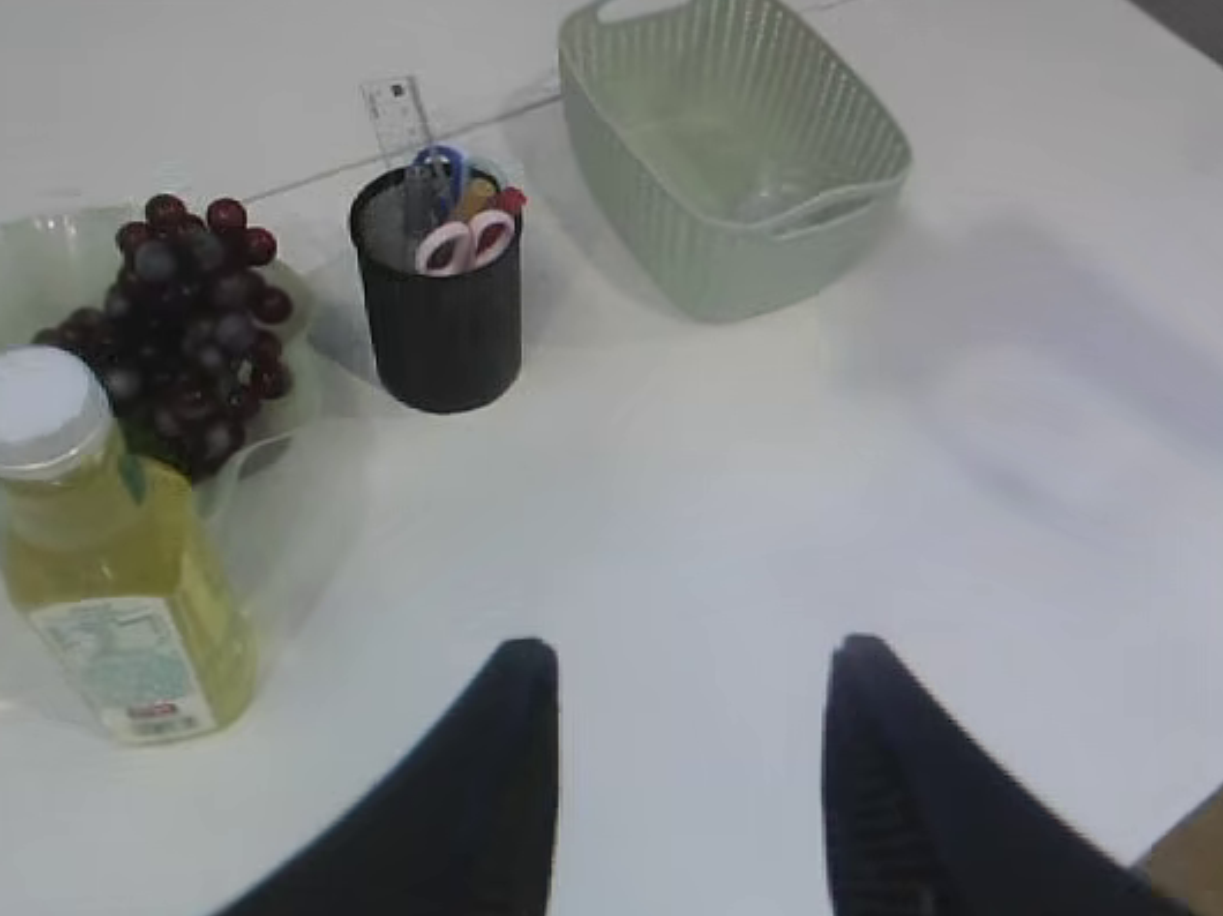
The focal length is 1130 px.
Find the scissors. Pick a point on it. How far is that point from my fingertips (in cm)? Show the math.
Where the fingertips would meet: at (693, 714), depth ≈ 12.0 cm
Scissors: at (474, 241), depth ≈ 53.7 cm
Forward = object depth - fingertip depth = 53.7 - 12.0 = 41.7 cm
Right of the fingertips ≈ -9.6 cm
Down from the fingertips ≈ -11.4 cm
Distance = √(forward² + right² + down²) = √(41.7² + (-9.6)² + (-11.4)²) = 44.3 cm
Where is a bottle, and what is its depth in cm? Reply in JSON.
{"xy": [114, 575], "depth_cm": 38.9}
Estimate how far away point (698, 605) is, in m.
0.555
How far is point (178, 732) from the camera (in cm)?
48.0
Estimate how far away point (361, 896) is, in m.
0.073
